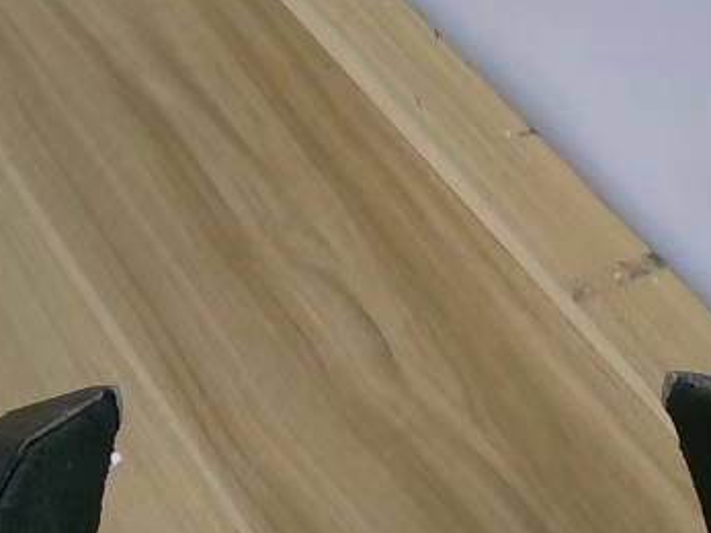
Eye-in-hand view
Depth reading at the surface at <148, 247>? (in metres) Return JSON. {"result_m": 0.28}
Could you estimate how far the surface at <496, 298> is from the camera? (in metres) Return JSON. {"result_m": 0.29}
In this picture, how far from the camera is the surface at <390, 27>? (in metres) Return JSON. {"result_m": 0.36}
Q: distance between the surface at <492, 370> and the surface at <148, 247>? (in metres) Return JSON. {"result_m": 0.13}
Please tell me the depth of the surface at <207, 304> as seen from the camera. (in metres) Return JSON. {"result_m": 0.27}
Can you estimate how far the surface at <486, 388> is from the surface at <390, 27>? (in metres) Return JSON. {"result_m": 0.18}
